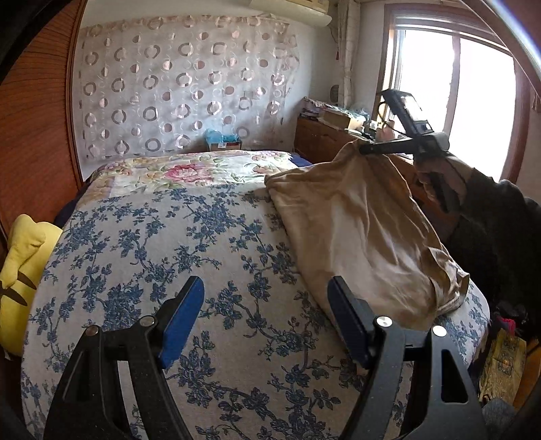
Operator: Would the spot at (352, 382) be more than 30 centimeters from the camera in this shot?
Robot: no
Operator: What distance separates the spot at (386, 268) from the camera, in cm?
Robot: 22.6 centimeters
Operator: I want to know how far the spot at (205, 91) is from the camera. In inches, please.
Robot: 63.4 inches
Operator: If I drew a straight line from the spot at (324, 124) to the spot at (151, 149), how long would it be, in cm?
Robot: 168.1 centimeters
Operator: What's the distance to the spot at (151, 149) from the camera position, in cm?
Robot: 170.1 centimeters
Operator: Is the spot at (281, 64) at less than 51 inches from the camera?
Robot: no
